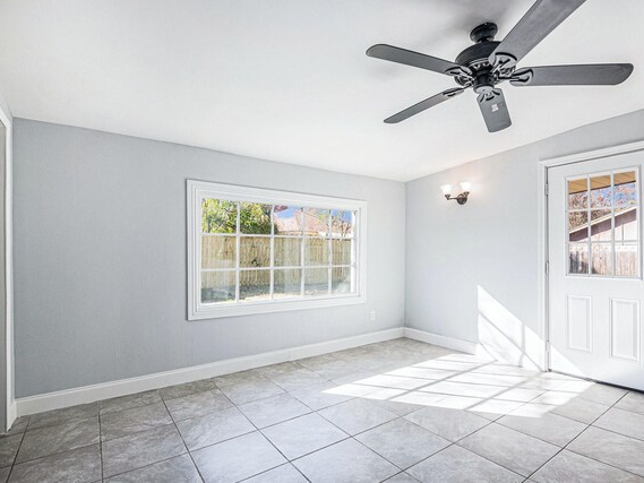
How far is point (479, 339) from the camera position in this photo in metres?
4.27

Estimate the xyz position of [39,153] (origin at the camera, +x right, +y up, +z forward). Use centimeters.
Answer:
(-212, 66, 291)

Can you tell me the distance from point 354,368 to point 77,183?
298 centimetres

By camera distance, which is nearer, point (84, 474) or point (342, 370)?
point (84, 474)

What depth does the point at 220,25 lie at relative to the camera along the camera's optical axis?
1979 mm

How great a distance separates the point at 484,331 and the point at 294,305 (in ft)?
7.17

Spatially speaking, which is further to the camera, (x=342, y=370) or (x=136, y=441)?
(x=342, y=370)

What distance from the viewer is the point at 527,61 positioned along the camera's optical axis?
243 centimetres

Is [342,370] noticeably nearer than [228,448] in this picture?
No

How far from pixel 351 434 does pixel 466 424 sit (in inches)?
33.0

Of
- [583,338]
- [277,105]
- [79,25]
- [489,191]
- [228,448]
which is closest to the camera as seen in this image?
[79,25]

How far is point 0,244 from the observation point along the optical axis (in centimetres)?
258

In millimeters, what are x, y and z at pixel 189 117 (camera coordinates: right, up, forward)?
(-1027, 971, 2970)

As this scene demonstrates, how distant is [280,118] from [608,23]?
2.22 metres

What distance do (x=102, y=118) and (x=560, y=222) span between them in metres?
4.17

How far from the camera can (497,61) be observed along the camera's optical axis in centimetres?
183

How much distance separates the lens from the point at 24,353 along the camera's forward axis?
9.38ft

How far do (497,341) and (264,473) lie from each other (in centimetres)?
303

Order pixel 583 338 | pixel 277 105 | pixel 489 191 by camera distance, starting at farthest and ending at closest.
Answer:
pixel 489 191
pixel 583 338
pixel 277 105

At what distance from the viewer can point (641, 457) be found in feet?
7.07

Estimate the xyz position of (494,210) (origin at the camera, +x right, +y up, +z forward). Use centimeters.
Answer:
(195, 35, 416)

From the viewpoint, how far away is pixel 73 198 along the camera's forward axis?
9.90 feet

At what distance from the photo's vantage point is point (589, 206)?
3460mm
